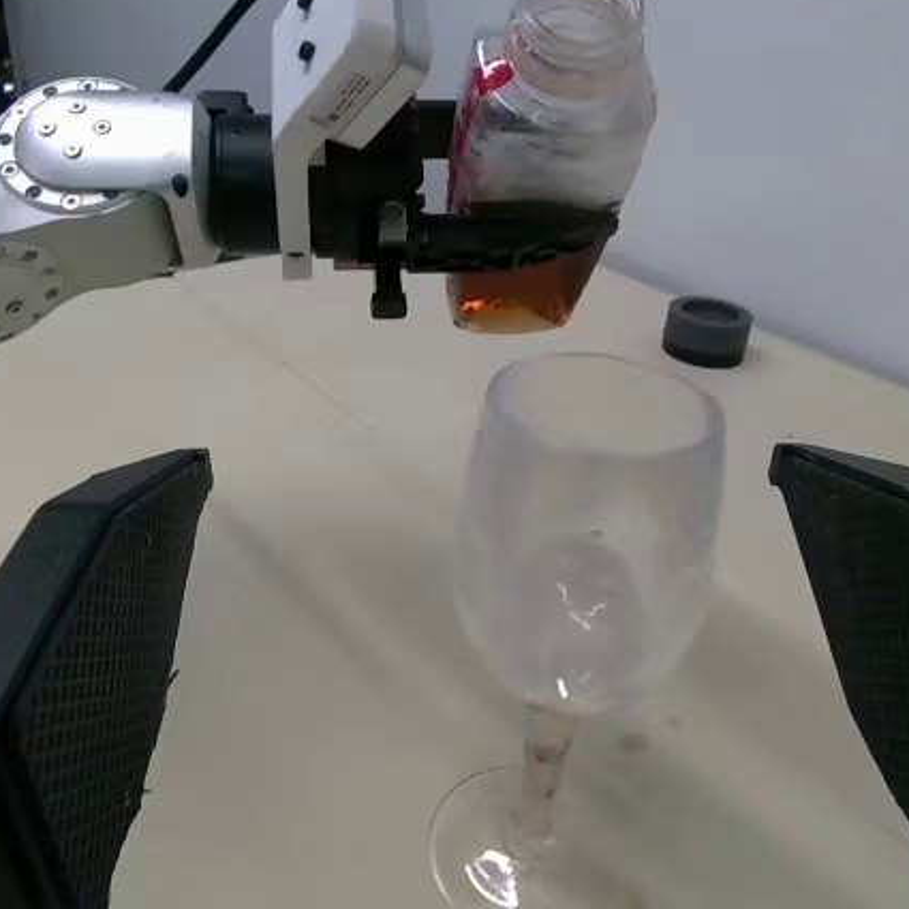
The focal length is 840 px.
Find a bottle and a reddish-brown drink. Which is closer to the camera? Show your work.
Bottle: pixel (548, 142), depth ≈ 25.1 cm
Reddish-brown drink: pixel (516, 289), depth ≈ 30.6 cm
Depths: 25.1 < 30.6
Answer: bottle
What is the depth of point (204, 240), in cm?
27.4
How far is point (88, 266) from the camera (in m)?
0.268
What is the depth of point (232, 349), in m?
0.594
